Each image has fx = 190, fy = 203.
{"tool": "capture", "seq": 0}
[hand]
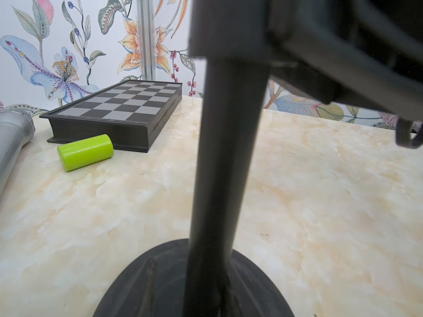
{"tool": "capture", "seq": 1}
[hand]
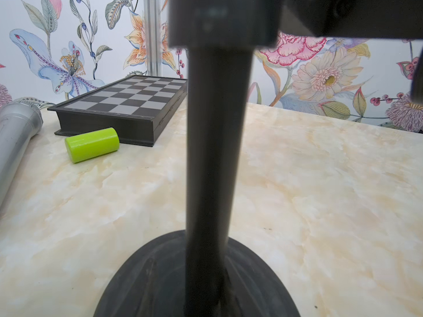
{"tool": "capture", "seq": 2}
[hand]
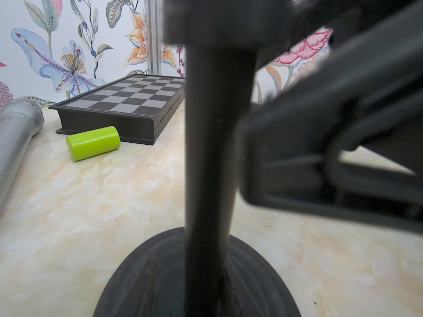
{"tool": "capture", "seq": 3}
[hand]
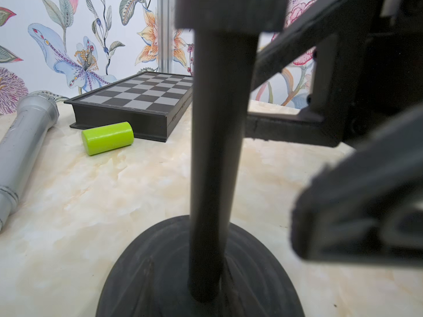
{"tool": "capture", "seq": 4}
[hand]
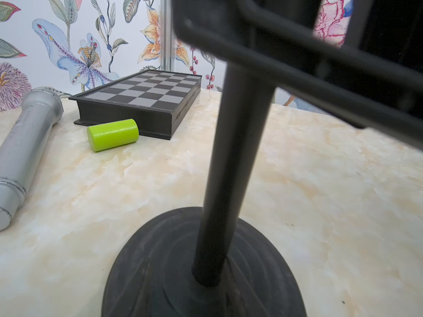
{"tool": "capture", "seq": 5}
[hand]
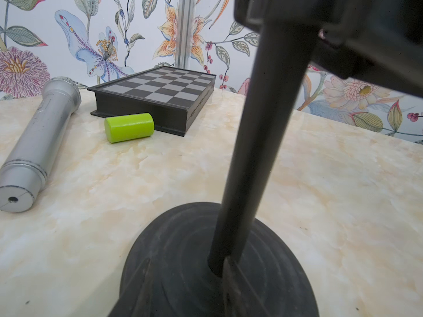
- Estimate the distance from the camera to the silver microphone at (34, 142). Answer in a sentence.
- In camera coordinates, the silver microphone at (34, 142) has a depth of 15.8 centimeters.
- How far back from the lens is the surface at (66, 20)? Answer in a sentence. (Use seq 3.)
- From the lens, the surface at (66, 20) is about 37.8 centimeters away.
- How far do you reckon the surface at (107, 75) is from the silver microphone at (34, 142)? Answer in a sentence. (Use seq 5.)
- The surface at (107, 75) and the silver microphone at (34, 142) sit about 38.1 centimeters from each other.
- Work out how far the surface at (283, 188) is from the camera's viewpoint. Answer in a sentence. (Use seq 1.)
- The surface at (283, 188) is at a depth of 23.0 centimeters.
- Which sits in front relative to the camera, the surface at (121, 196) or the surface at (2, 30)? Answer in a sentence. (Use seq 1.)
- Checking the surface at (121, 196) against the surface at (2, 30), the one with less depth is the surface at (121, 196).
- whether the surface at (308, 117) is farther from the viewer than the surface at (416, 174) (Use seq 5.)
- Yep
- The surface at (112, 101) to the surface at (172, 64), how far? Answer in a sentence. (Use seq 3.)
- The straight-line distance between the surface at (112, 101) and the surface at (172, 64) is 46.5 centimeters.
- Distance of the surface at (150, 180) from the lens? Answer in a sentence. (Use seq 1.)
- The surface at (150, 180) lies at roughly 21.2 centimeters from the camera.
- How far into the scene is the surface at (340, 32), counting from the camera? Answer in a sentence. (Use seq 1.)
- The image puts the surface at (340, 32) at a depth of 8.5 centimeters.
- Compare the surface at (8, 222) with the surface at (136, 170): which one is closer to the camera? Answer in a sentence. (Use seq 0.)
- Of the surface at (8, 222) and the surface at (136, 170), the shallower in depth is the surface at (8, 222).
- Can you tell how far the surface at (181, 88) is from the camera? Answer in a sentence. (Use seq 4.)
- Along the camera's viewing axis, the surface at (181, 88) is 38.8 centimeters out.
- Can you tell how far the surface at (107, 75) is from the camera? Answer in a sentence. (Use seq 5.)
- The scene depth at the surface at (107, 75) is 47.2 centimeters.
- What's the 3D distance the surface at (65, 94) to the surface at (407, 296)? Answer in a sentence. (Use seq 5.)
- A straight line from the surface at (65, 94) to the surface at (407, 296) would be 38.6 centimeters long.
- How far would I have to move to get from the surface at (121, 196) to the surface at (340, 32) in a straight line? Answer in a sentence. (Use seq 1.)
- The direct distance between the surface at (121, 196) and the surface at (340, 32) works out to 19.3 centimeters.
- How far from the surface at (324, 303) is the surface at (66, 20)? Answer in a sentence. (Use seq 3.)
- distance from the surface at (66, 20) to the surface at (324, 303) is roughly 57.7 centimeters
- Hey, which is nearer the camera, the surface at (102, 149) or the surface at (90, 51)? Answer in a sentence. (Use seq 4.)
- In the depth comparison of the surface at (102, 149) and the surface at (90, 51), the closer one is the surface at (102, 149).
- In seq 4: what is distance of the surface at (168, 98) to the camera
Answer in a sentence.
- The estimated depth of the surface at (168, 98) from the camera is 31.6 centimeters.
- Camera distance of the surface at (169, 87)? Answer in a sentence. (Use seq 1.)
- The distance from the camera to the surface at (169, 87) is 44.0 centimeters.
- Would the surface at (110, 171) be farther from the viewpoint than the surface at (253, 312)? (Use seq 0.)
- Yep
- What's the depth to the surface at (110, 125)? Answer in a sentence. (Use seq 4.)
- The distance between the lens and the surface at (110, 125) is 22.7 centimeters.
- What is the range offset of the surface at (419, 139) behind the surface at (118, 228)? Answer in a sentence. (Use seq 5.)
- From the camera, the surface at (419, 139) is more distant than the surface at (118, 228) by 35.5 centimeters.
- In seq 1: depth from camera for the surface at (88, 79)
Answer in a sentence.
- The surface at (88, 79) sits 47.7 centimeters from the camera.
